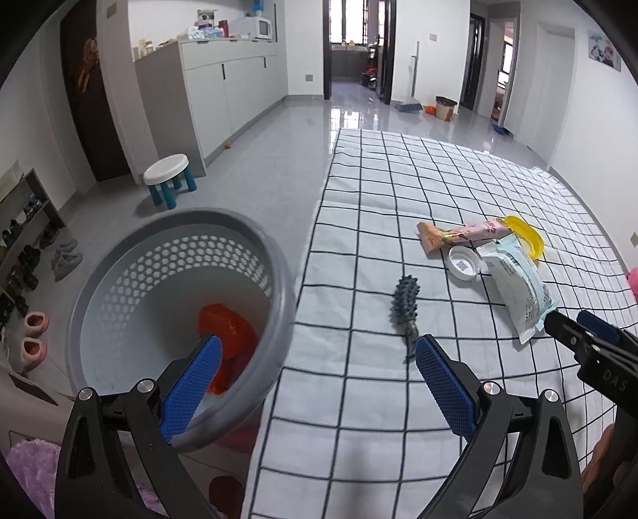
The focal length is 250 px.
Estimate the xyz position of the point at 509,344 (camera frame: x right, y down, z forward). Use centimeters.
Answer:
(17.7, 7.2, 17.0)

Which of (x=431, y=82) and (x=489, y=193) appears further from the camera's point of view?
(x=431, y=82)

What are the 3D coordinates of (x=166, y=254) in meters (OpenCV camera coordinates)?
(-0.208, -0.018, 0.286)

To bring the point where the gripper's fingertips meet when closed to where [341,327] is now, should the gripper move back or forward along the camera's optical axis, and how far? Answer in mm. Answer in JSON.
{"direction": "forward", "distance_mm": 60}

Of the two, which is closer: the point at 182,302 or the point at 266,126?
the point at 182,302

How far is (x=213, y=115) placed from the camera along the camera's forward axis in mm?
1181

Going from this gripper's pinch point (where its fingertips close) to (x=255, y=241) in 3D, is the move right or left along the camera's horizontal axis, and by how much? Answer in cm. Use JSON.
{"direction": "left", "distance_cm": 6.3}

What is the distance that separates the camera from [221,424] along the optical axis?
12.2 cm

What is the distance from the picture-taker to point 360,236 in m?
0.256

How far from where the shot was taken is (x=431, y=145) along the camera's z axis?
45.5cm

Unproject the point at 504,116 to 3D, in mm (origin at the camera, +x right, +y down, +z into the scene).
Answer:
(2748, -2240, 2326)

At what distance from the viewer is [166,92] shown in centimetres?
84.3

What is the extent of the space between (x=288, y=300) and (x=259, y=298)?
0.134 m

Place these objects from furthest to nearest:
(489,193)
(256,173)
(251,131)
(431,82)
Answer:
(431,82)
(251,131)
(256,173)
(489,193)

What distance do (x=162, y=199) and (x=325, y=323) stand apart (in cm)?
135.0

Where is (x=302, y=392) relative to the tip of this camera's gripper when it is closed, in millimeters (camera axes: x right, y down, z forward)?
(-12, 53, 26)

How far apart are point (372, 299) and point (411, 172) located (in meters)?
0.260

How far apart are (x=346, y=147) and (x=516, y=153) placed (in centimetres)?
287.9

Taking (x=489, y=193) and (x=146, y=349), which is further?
(x=489, y=193)

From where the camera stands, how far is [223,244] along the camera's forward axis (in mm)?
286

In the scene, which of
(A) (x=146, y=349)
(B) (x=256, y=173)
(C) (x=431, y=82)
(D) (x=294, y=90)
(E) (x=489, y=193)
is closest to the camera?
(A) (x=146, y=349)

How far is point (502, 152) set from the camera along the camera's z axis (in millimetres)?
1811

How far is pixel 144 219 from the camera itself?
102.8 cm

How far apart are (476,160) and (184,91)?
1.298m

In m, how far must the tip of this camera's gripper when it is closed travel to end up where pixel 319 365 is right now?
0.055

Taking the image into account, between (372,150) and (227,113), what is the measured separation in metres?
1.438

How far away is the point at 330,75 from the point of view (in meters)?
2.416
